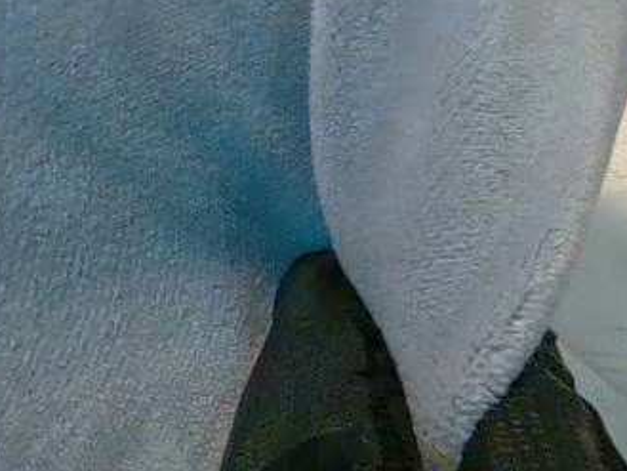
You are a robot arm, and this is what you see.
Need depth of the spot at pixel column 124, row 155 from the camera. No need to be exact.
9 cm

If I'm looking through this camera, how far away is the spot at pixel column 496, row 430? No need to be exact.
6 cm

What's farther from the viewpoint: the spot at pixel column 241, row 220 or the spot at pixel column 412, row 313?
the spot at pixel column 241, row 220

what is distance of the spot at pixel column 538, row 10 to the camera
No need to be exact.
7 cm

